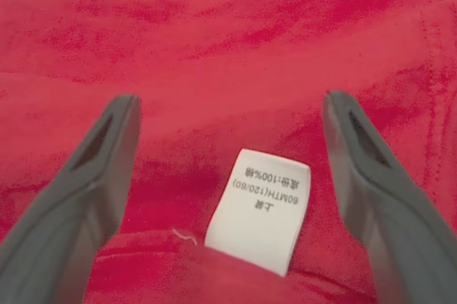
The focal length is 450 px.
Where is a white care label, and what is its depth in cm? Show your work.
Position in the image: (257, 221)
Endpoints: (244, 260), (278, 157)
Span in pixels = √((278 - 244)² + (260 - 157)²) = 108 px
True span ≈ 3.2 cm
Depth = focal length × true span / span in pixels = 450 × 3.2 / 108 = 13.3 cm
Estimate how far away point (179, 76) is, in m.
0.211
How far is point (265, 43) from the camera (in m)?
0.221
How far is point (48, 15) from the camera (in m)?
0.232
